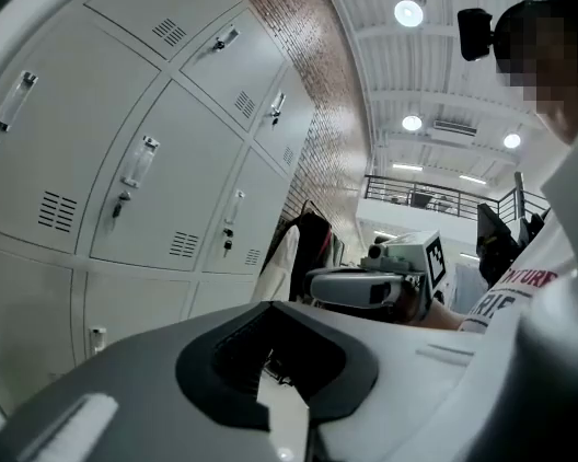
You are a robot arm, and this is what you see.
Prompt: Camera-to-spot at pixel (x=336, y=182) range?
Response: 2748 millimetres

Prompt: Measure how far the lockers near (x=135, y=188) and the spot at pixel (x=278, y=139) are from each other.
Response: 521 millimetres

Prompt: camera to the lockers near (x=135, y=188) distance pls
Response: 242 millimetres

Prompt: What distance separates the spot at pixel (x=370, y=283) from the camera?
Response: 150 millimetres

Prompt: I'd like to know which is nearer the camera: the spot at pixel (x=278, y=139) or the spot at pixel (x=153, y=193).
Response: The spot at pixel (x=153, y=193)

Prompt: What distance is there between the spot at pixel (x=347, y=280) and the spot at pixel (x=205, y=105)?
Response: 476 millimetres

